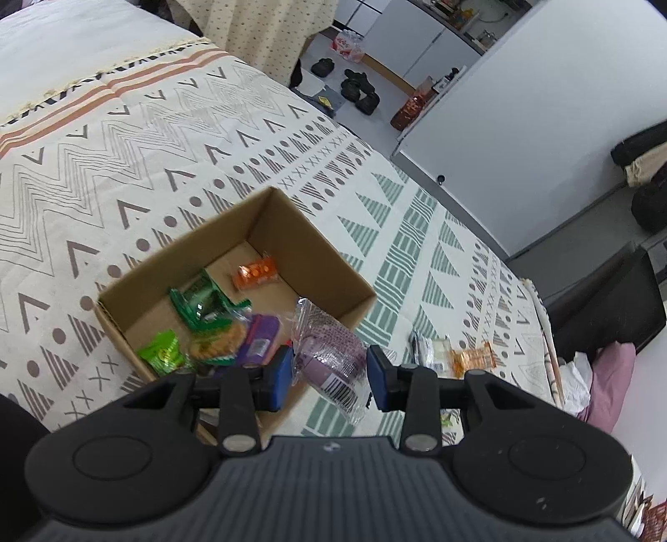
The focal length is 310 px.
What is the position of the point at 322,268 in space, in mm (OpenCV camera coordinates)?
(-8, -10, 311)

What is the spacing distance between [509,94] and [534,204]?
596 millimetres

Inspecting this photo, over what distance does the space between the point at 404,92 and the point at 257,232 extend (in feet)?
8.182

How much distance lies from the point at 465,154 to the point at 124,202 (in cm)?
151.4

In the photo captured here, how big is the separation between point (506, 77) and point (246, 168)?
1306 millimetres

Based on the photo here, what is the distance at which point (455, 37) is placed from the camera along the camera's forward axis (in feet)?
5.651

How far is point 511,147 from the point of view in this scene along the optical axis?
1.226m

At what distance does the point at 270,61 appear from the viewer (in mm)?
728

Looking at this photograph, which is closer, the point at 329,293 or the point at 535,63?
the point at 329,293

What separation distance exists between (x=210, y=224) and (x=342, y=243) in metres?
0.236

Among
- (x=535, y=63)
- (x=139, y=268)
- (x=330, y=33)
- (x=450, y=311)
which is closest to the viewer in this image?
(x=139, y=268)

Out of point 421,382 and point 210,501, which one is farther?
point 421,382

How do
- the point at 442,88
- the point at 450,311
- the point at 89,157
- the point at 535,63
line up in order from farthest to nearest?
the point at 442,88 > the point at 535,63 > the point at 450,311 > the point at 89,157

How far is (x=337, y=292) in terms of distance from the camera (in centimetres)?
31.7

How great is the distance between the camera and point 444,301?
49.9cm

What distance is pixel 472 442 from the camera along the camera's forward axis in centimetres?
5.6

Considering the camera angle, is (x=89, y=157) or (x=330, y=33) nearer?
(x=89, y=157)

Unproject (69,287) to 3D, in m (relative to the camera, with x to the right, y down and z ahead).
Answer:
(-0.263, 0.009, 0.231)

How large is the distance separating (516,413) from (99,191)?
1.376 feet

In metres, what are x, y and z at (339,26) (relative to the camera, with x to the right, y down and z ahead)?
(0.085, -2.506, 2.344)

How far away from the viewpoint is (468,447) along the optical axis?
5.5cm

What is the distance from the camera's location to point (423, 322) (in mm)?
451

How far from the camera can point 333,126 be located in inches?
23.33
